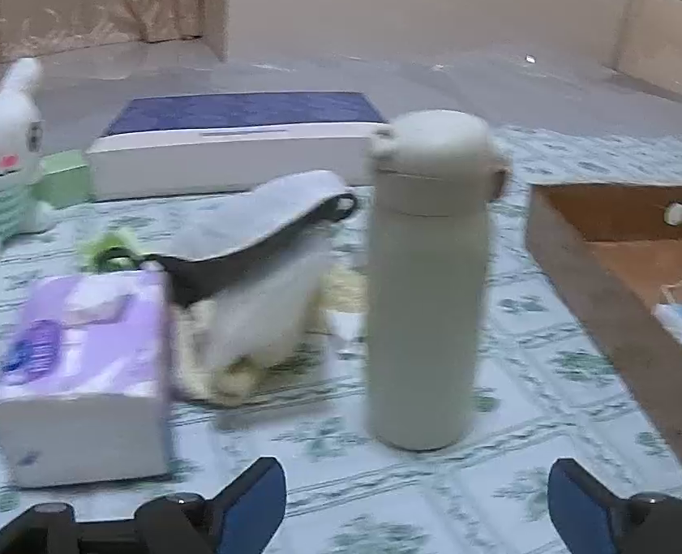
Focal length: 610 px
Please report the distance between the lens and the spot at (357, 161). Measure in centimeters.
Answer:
66.6 centimeters
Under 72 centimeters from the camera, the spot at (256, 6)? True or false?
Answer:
False
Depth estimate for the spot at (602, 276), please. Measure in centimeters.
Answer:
40.2 centimeters
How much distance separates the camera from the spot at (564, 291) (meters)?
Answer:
0.472 meters
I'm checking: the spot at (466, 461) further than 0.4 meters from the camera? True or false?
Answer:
False
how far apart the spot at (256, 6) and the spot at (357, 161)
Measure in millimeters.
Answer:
885 millimeters
